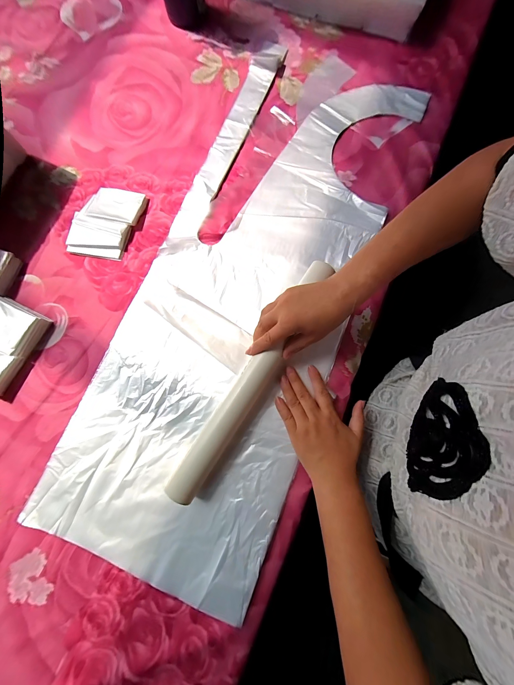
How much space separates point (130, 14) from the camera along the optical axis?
481 mm

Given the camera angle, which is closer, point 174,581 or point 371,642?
point 371,642

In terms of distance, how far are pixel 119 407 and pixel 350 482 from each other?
31.6cm

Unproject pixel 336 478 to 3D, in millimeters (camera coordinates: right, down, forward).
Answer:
(95, 161, 301)

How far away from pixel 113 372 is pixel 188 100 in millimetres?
487

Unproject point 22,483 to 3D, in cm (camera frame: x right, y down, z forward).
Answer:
(-31.2, 18.8, 33.9)

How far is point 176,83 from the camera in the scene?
1.484 ft

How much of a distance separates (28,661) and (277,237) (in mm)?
622

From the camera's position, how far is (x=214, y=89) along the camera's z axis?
45.9 cm

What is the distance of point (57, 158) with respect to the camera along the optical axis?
0.435 m

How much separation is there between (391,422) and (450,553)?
0.583 feet

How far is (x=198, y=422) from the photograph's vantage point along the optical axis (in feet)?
1.158

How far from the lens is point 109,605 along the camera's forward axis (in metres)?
0.310

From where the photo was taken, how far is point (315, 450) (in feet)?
1.036

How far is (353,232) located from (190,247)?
0.835 feet

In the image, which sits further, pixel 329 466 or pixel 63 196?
pixel 63 196

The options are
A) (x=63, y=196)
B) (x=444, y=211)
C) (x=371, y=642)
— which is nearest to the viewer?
(x=371, y=642)

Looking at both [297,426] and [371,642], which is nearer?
[371,642]

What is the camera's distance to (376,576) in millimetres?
246

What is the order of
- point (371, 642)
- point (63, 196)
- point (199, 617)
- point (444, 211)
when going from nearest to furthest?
point (371, 642)
point (444, 211)
point (199, 617)
point (63, 196)

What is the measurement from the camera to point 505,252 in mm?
235

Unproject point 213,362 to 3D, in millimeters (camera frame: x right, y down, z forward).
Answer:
(-62, 28, 363)

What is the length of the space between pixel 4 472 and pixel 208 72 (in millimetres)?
719
